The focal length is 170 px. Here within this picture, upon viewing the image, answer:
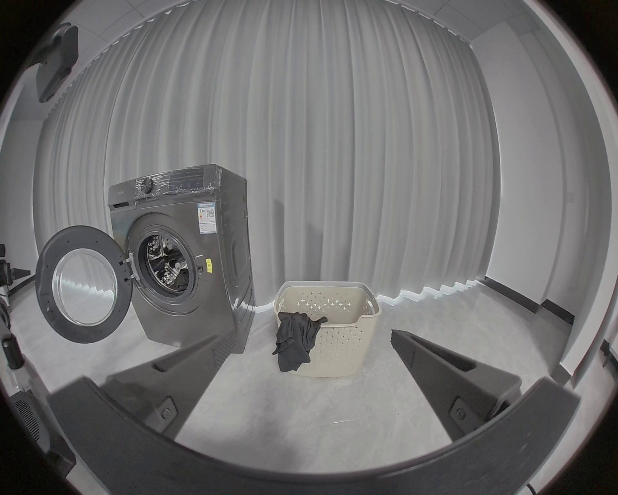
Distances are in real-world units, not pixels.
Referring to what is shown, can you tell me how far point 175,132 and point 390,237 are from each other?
5.394 feet

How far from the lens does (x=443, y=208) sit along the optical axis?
1.022m

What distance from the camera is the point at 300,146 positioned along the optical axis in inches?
34.71

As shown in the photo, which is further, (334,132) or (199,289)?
(334,132)

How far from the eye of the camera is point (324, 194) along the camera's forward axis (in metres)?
0.943

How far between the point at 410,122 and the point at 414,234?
0.775 m

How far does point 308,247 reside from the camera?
3.481 feet

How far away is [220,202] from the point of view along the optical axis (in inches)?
21.49

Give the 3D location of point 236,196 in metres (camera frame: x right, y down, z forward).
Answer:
(-0.348, -0.243, 0.737)

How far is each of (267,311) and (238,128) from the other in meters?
1.220

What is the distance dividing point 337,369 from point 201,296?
25.42 inches

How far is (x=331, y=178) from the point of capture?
3.022 ft

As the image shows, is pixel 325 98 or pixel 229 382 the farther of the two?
pixel 325 98

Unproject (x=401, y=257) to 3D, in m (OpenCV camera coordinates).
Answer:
(0.650, 0.076, 1.093)

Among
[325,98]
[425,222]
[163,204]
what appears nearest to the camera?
[163,204]

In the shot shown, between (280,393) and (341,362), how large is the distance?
28.2cm

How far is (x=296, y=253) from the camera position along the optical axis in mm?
1049

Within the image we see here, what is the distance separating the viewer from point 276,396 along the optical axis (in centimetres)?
51.5

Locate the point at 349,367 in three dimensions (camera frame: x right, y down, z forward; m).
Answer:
(0.165, 0.502, 0.589)

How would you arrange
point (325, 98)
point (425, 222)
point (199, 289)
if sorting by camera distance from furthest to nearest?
point (425, 222)
point (325, 98)
point (199, 289)

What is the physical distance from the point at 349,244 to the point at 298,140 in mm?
703

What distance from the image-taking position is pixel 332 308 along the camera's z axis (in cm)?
78.4

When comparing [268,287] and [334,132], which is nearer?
[334,132]
